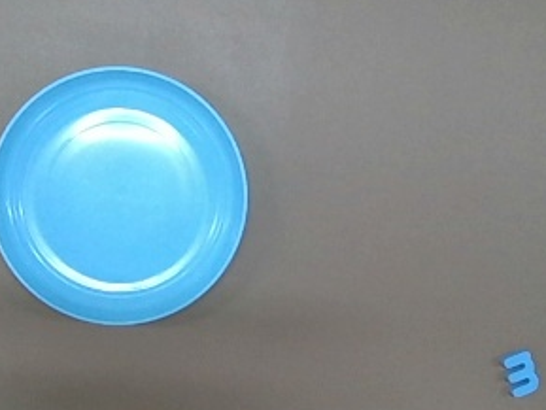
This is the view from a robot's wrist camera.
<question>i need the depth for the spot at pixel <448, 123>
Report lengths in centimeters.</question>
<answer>Its depth is about 61.5 centimeters.</answer>
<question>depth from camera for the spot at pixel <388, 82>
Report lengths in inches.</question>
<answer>23.8 inches, roughly.</answer>
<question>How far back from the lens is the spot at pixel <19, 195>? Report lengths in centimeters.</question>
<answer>I'd say 54.5 centimeters.</answer>
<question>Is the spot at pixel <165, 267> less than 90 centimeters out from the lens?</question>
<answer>yes</answer>
